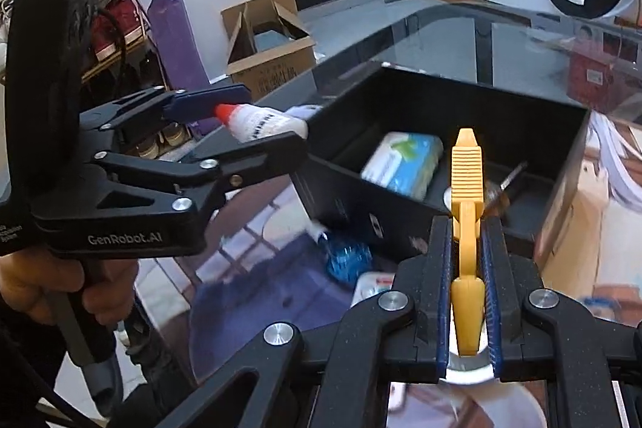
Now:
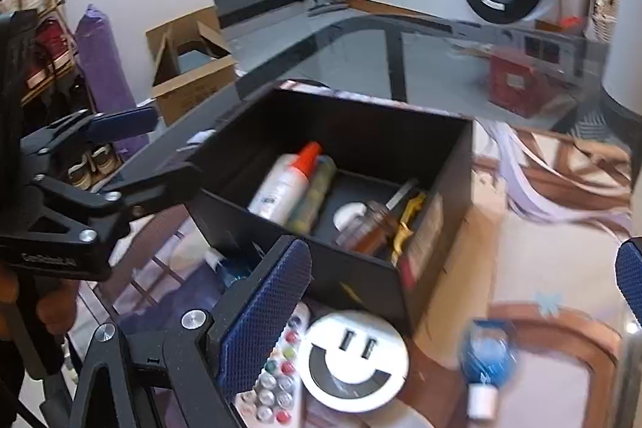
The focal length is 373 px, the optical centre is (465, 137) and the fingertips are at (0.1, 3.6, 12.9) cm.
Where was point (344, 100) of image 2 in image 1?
[454, 82]
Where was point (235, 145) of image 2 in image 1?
[346, 118]
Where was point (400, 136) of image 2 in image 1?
[512, 120]
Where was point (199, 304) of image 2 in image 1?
[299, 275]
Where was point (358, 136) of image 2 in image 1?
[468, 118]
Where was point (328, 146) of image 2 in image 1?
[436, 126]
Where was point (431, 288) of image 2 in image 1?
[542, 268]
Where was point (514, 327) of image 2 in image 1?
[620, 306]
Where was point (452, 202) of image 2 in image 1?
[569, 186]
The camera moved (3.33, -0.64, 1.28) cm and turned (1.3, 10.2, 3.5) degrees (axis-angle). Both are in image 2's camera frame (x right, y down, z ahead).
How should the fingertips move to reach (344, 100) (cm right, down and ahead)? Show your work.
Same point in image 1: (454, 82)
Lens distortion: too large to triangulate
Estimated depth ≈ 25.8 cm
Right of the camera ≈ -8.7 cm
Down from the camera ≈ -2.6 cm
Offset = (right, down, depth) − fingertips = (-8.7, -2.6, 25.8) − (0.1, 3.6, 12.9) = (-8.8, -6.2, 12.9) cm
Between the fingers? no
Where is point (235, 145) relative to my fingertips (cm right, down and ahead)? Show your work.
Same point in image 1: (346, 118)
Lens distortion: too large to triangulate
Estimated depth ≈ 24.3 cm
Right of the camera ≈ -17.4 cm
Down from the camera ≈ 0.6 cm
Offset = (right, down, depth) − fingertips = (-17.4, 0.6, 24.3) − (0.1, 3.6, 12.9) = (-17.5, -3.0, 11.4) cm
Between the fingers? no
